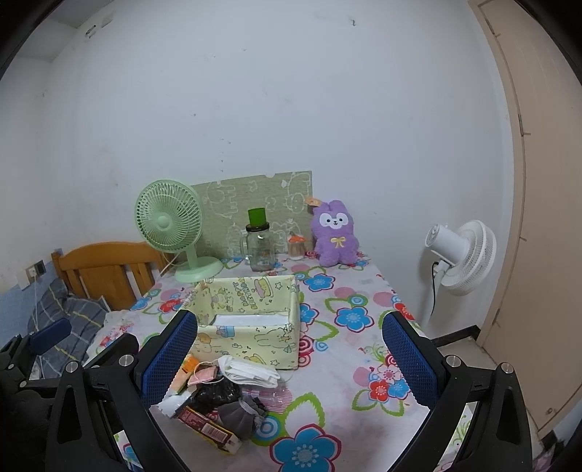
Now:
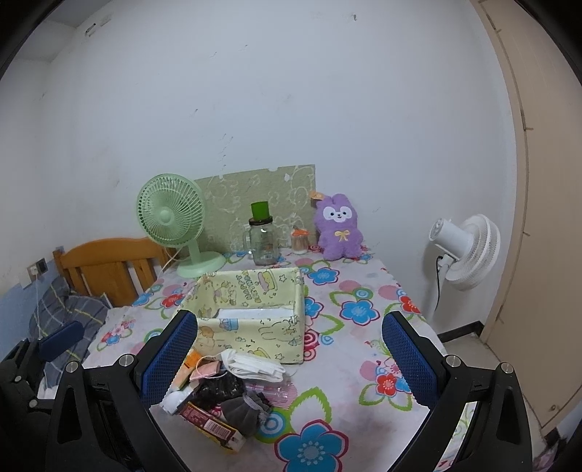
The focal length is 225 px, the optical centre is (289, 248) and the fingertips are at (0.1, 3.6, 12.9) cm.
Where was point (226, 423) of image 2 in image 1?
[223, 427]
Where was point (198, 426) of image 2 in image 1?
[196, 430]
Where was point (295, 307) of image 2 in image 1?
[290, 315]
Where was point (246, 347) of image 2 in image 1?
[242, 353]
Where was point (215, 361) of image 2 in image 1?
[212, 367]
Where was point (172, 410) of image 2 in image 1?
[170, 414]
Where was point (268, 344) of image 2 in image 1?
[264, 350]
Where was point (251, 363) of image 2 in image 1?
[247, 369]
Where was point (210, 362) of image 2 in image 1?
[208, 367]
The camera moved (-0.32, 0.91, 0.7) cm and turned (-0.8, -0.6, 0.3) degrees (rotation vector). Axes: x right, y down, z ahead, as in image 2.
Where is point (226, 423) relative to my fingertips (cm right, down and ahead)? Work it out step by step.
Match in image 1: (223, 427)
Lens distortion: too large to triangulate
Depth by eye ≈ 18.2 cm
Right of the camera ≈ -6.8 cm
Down from the camera ≈ 19.1 cm
From the fingertips = (right, down, depth) - fingertips = (-6.8, 19.1, 18.2) - (0.1, 3.6, 12.9) = (-6.9, 15.5, 5.3) cm
Between the fingers? no
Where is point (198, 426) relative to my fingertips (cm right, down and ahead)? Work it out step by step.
Match in image 1: (196, 430)
Lens distortion: too large to triangulate
Depth by eye ≈ 17.4 cm
Right of the camera ≈ -10.0 cm
Down from the camera ≈ 19.7 cm
From the fingertips = (right, down, depth) - fingertips = (-10.0, 19.7, 17.4) - (0.1, 3.6, 12.9) = (-10.1, 16.1, 4.5) cm
Between the fingers? no
